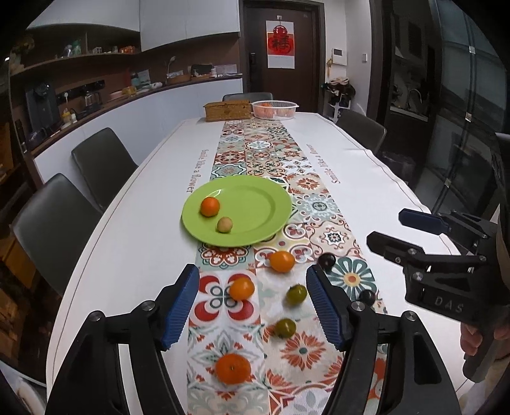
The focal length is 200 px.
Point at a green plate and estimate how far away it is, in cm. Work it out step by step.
Pixel: (257, 205)
Edge pixels: (182, 211), (290, 211)
Apparent span = 290 - 182 = 108 px
Actual span: about 21.5 cm
Depth = focal length * actual span / apparent span = 200 * 21.5 / 108 = 39.8 cm
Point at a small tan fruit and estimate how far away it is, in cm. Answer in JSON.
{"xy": [223, 226], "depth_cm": 34.0}
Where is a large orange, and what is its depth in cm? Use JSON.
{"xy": [232, 369], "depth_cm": 16.3}
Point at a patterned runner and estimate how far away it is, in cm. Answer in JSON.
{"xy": [295, 372], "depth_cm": 17.8}
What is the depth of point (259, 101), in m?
1.177
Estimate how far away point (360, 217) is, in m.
0.375
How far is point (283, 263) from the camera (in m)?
0.278
